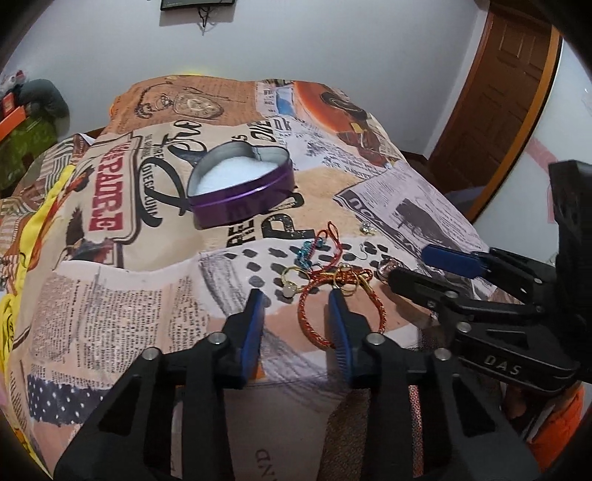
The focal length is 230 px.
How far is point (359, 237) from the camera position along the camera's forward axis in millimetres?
186

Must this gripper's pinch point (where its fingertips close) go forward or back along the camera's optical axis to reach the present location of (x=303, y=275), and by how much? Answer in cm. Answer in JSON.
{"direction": "forward", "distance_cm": 2.1}

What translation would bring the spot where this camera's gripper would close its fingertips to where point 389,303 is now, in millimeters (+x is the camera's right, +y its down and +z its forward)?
(64, 9, 12)

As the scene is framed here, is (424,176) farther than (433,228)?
Yes

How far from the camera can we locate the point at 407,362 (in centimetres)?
6.5

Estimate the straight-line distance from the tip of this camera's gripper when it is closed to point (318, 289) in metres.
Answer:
0.02

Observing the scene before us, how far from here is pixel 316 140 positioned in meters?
0.34

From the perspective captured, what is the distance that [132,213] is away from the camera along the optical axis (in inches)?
7.37

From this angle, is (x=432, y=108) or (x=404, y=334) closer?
(x=404, y=334)

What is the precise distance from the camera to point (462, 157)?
148.3cm

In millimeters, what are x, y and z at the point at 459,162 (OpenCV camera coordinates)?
(1418, -659, 1530)

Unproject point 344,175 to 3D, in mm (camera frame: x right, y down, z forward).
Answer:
(56, -74, 257)

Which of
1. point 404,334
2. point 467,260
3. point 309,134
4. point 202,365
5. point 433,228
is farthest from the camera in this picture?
point 309,134

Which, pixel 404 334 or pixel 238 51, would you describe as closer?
pixel 404 334

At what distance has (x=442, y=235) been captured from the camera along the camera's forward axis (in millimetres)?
268

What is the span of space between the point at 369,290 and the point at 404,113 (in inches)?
76.50

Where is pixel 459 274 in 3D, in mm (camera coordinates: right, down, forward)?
(131, 29, 147)

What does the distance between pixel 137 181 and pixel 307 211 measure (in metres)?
0.20

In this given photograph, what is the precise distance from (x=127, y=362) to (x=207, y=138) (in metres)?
0.30

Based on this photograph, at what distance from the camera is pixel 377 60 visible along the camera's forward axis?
44.42 inches

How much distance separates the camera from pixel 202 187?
0.639ft

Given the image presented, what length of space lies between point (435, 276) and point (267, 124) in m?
0.34

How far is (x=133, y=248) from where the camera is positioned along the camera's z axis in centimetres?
16.4

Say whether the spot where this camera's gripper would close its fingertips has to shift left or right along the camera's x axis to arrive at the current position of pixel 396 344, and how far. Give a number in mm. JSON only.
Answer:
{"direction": "right", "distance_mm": 37}

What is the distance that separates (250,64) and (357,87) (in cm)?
74.8

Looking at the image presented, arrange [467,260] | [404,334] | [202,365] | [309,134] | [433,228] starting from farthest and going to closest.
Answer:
[309,134] > [433,228] > [467,260] > [404,334] > [202,365]

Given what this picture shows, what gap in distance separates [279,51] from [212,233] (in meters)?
1.35
